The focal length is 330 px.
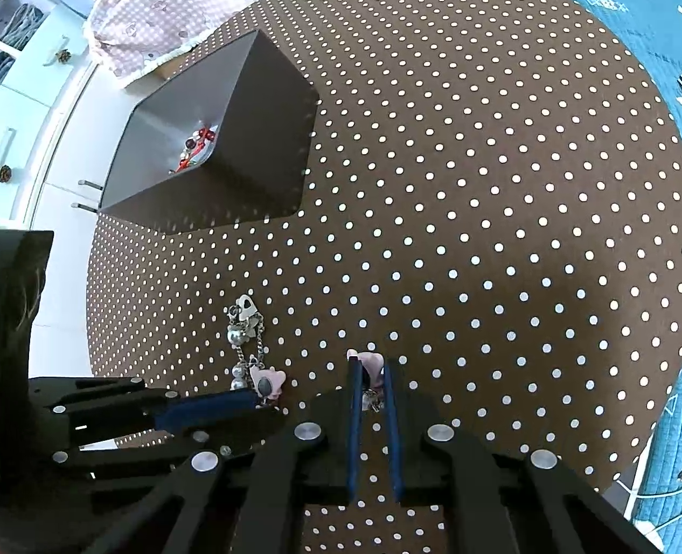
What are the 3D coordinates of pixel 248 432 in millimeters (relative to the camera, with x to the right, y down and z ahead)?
(-53, 85, 165)

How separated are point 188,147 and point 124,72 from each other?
0.91 metres

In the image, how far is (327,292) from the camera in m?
0.16

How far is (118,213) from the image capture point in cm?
19.3

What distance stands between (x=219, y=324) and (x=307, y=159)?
111 millimetres

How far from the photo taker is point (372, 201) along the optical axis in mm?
158

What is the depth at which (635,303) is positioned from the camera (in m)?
0.09

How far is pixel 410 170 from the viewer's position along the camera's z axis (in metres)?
0.15

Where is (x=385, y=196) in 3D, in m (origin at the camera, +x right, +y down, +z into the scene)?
(0.021, -0.039, 0.156)

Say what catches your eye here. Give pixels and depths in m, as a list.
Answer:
- grey box (221, 150): 0.127 m

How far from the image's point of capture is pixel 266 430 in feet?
0.53

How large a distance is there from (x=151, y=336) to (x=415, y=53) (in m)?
0.28

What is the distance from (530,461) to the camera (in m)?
0.06

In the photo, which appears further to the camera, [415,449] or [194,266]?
[194,266]

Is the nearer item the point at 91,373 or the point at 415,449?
the point at 415,449

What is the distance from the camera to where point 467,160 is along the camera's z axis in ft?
0.46

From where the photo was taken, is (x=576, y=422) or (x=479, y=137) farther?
(x=479, y=137)

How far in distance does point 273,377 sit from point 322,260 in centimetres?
6.4
